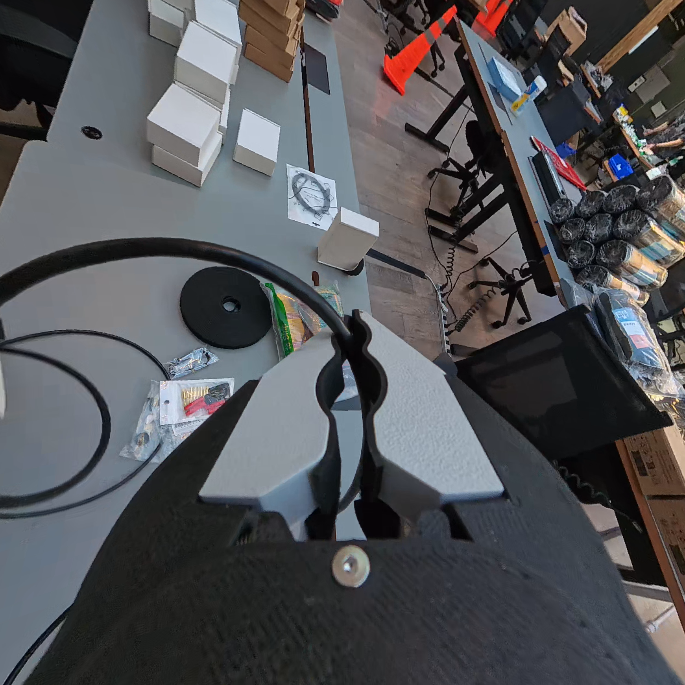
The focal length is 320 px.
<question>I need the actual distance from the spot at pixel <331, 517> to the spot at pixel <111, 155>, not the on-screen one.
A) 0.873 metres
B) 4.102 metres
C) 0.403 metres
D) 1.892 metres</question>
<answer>A</answer>
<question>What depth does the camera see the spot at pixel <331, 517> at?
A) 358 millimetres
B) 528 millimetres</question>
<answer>B</answer>
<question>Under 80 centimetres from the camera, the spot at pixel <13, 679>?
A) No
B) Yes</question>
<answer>B</answer>
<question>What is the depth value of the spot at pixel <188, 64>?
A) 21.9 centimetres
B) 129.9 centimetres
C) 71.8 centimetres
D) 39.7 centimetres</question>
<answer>C</answer>
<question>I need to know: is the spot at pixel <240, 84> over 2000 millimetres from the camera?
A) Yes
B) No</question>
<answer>B</answer>
